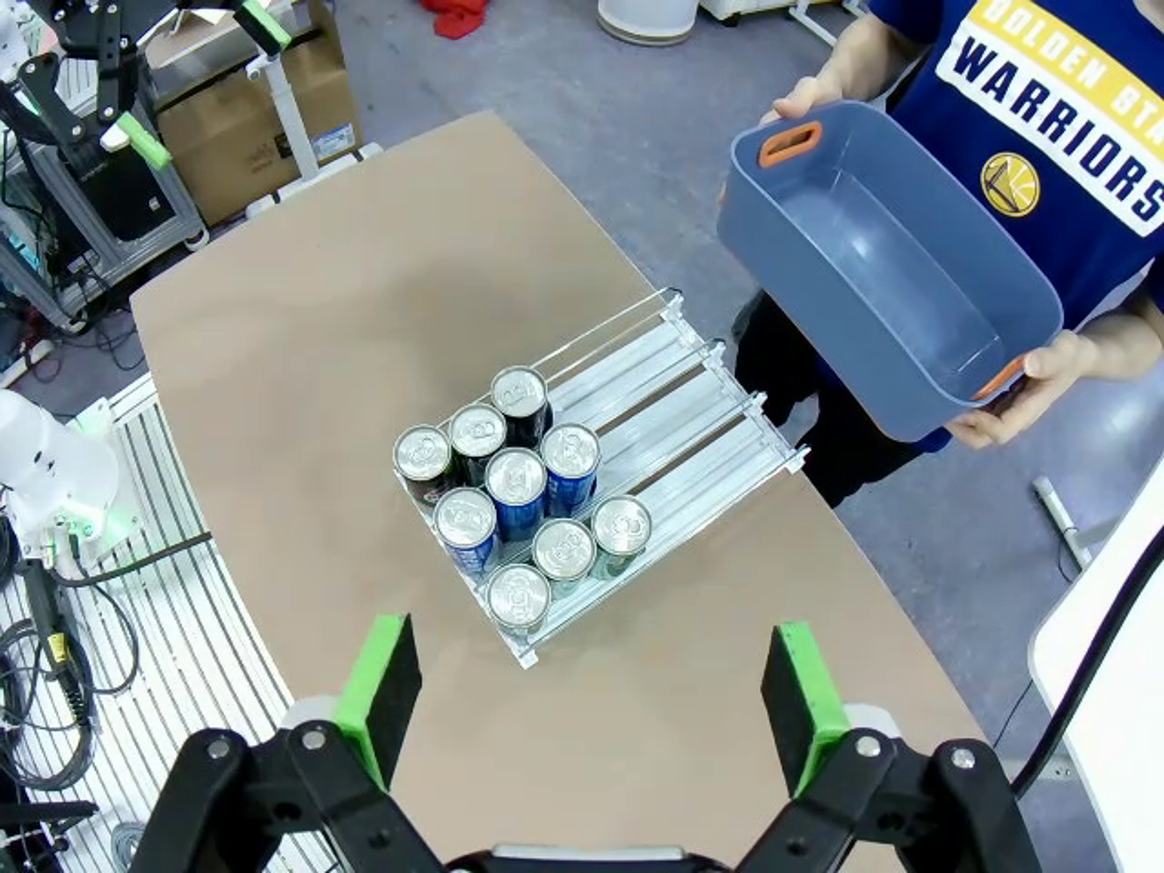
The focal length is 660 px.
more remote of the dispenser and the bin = the dispenser
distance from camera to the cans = 21.3in
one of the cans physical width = 1.8in
